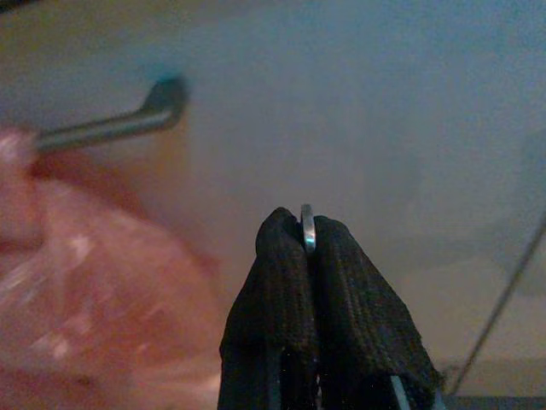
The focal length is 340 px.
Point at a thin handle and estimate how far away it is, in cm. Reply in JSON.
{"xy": [159, 113], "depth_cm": 15.0}
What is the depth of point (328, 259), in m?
0.073
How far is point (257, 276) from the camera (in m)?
0.070
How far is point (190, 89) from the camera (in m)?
0.157
